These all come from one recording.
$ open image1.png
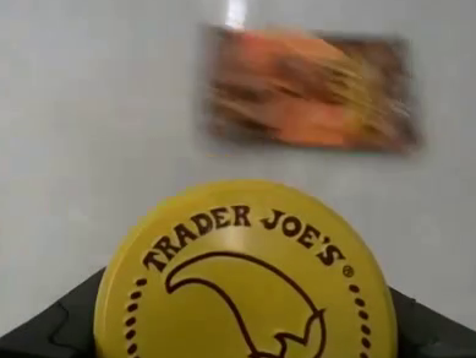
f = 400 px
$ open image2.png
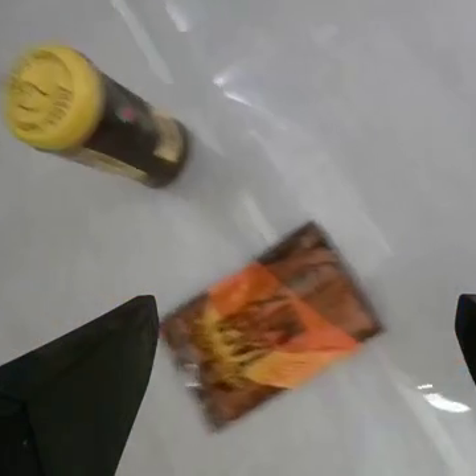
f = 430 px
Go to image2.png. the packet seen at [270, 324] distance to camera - 25.7 cm
